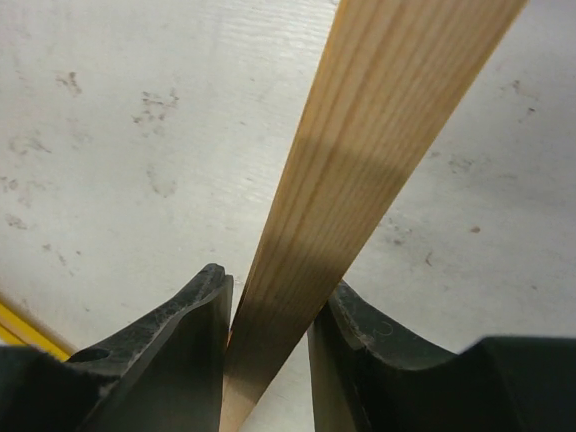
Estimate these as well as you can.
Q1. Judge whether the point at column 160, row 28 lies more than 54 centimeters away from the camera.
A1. No

